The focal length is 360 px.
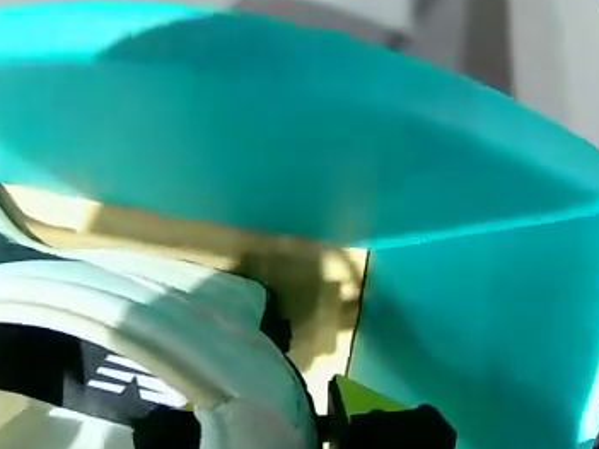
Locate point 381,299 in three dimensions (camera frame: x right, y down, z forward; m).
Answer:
(0.036, 0.033, 0.154)

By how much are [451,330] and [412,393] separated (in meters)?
0.031

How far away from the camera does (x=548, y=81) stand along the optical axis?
21.3 centimetres

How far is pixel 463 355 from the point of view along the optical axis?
91 mm

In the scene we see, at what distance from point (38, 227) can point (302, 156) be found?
0.161 metres

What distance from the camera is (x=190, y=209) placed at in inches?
5.23

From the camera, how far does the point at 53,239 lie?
0.496 ft

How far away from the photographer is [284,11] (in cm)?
17.9

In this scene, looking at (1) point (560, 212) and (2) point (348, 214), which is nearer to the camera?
(1) point (560, 212)

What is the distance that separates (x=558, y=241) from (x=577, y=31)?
1.060ft

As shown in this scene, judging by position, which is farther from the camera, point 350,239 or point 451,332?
point 350,239

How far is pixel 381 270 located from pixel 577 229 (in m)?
0.106

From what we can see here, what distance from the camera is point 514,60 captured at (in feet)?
0.680

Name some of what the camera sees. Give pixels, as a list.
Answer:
- shoe (67, 335)

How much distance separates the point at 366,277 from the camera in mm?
177

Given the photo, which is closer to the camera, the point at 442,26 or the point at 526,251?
the point at 526,251

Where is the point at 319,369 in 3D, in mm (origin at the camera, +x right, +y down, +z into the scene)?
(10, 74, 174)

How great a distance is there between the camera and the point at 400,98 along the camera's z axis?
39mm
